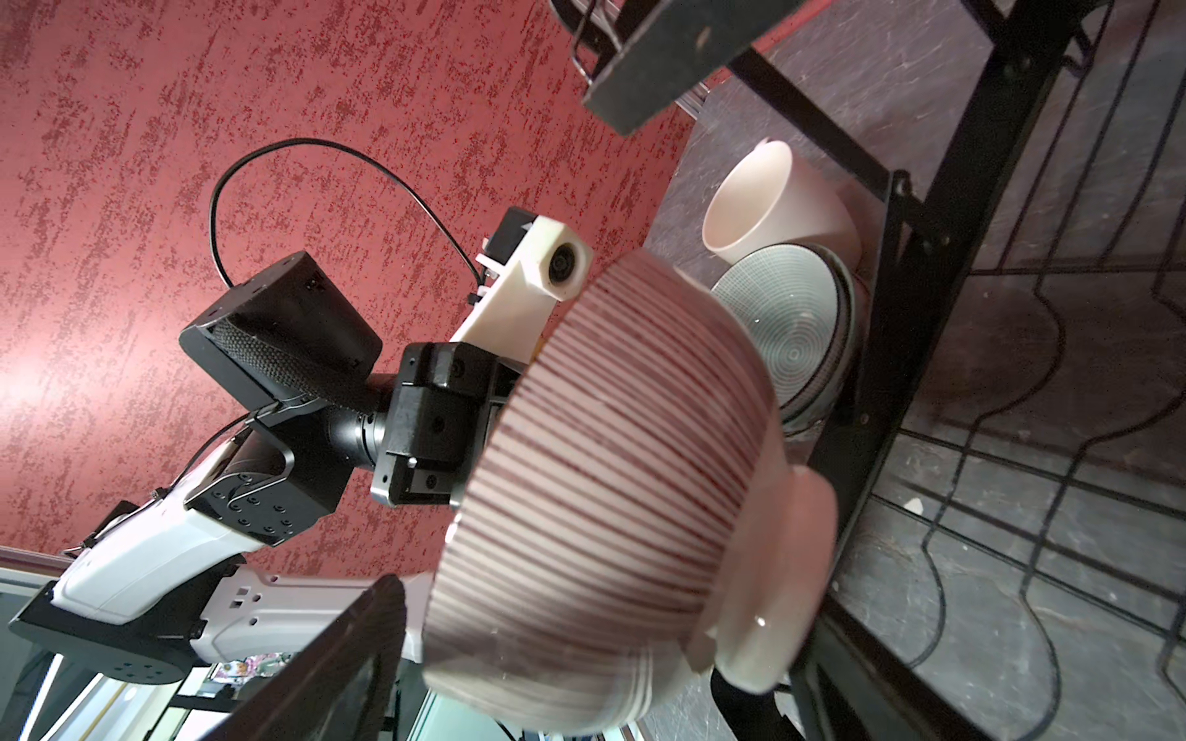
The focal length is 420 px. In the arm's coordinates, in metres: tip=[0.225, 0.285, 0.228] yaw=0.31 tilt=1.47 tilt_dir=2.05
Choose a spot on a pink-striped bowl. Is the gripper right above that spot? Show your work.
Pink-striped bowl: at (619, 544)
Where the gripper would land: (1043, 731)
Offset right in the image ≈ 0.035 m, after correcting for the viewing angle (in raw pixels, the point is left of the landing spot)
Offset up in the image ≈ -0.009 m, after correcting for the viewing angle (in raw pixels, the point is above the landing spot)
Image right, in the arm's axes = (cos(yaw), sin(yaw)) = (cos(0.31), sin(0.31)) = (0.952, 0.305)
Image up, in the arm's axes = (-sin(yaw), cos(yaw)) = (-0.305, 0.952)
Move = offset right × image right + offset up × image up = 0.035 × (0.952, 0.305) + (-0.009) × (-0.305, 0.952) = (0.036, 0.002) m
New position = tip + move = (0.225, 0.285) + (0.036, 0.002) = (0.261, 0.287) m
Distance to move = √(0.036² + 0.002²) = 0.036 m
Lined up (within 0.02 m)? 0.036 ≥ 0.02, so no
